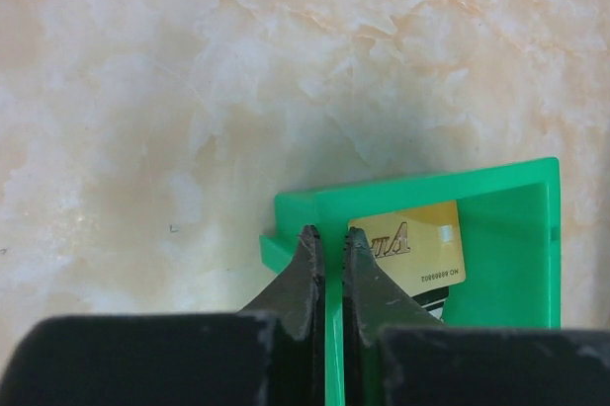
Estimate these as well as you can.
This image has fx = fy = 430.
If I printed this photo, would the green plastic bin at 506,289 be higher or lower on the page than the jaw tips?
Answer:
Lower
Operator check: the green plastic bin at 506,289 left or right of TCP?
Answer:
Right
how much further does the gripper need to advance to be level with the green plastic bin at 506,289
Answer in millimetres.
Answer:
15 mm
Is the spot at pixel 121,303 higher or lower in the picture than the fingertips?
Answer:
Lower
